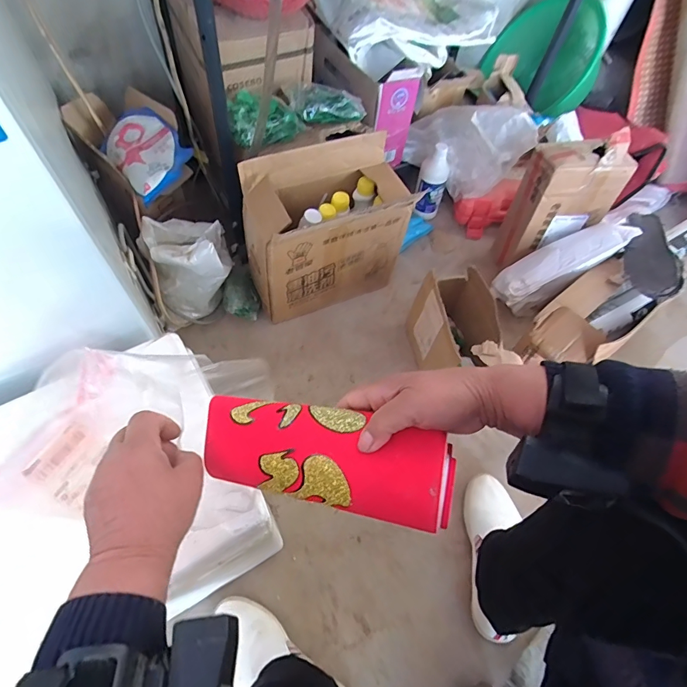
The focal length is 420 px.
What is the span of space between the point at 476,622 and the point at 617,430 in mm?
464

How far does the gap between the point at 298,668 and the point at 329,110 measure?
0.847 meters

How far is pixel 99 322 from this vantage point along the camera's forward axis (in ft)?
2.262

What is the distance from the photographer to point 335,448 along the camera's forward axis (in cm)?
32.4

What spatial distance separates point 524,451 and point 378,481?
10.5 cm

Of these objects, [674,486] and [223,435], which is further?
[223,435]

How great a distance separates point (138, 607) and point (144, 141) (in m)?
0.717

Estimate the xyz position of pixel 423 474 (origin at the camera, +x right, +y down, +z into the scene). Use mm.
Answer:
(59, 95, 304)

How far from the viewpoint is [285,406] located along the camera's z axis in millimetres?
345

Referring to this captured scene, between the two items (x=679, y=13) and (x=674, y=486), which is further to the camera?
(x=679, y=13)

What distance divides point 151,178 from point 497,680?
0.891m

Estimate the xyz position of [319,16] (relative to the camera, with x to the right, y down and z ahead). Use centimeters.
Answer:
(-4.8, -66.1, 84.4)

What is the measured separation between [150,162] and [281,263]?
269 mm

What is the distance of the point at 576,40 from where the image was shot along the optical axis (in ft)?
3.812

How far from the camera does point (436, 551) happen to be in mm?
640

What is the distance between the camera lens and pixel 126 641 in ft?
0.722

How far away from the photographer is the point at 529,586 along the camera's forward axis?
453 millimetres

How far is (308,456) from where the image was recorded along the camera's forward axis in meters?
0.326

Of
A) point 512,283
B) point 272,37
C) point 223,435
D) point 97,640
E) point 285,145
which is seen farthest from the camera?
point 512,283

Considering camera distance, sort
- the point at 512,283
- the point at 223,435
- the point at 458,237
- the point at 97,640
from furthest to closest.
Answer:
the point at 458,237, the point at 512,283, the point at 223,435, the point at 97,640

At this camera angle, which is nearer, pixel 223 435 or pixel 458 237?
pixel 223 435

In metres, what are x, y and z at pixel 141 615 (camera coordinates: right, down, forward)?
(-0.112, 0.150, 0.230)

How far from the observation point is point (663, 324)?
0.984 metres
